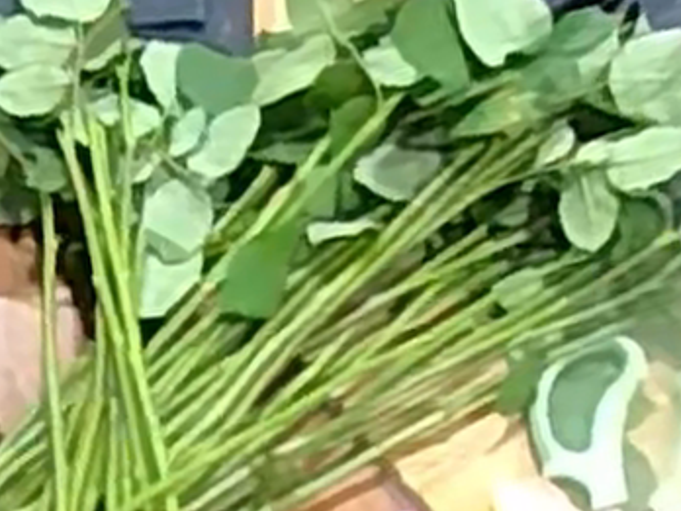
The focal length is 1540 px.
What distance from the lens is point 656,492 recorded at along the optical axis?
67.2 cm

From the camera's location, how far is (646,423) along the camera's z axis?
27.90 inches

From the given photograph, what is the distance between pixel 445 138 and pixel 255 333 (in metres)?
0.127

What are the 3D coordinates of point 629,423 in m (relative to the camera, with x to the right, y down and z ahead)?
(0.129, 0.076, 0.710)

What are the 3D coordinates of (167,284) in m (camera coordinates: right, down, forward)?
(-0.079, 0.013, 0.699)

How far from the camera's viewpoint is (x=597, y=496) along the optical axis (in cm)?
67.1

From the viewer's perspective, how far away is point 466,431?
0.692m

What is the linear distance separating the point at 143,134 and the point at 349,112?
0.102 meters

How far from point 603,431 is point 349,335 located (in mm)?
119

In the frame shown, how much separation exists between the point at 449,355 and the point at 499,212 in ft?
0.251

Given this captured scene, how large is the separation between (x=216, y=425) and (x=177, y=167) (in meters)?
0.133

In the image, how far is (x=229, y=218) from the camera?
71.6cm

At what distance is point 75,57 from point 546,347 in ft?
0.865

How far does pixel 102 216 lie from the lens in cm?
71.4

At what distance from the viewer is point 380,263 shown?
28.11 inches

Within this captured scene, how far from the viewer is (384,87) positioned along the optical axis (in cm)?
72.6

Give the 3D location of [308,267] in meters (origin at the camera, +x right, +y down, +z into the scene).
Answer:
(-0.015, 0.005, 0.705)

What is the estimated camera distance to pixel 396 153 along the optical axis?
28.47 inches
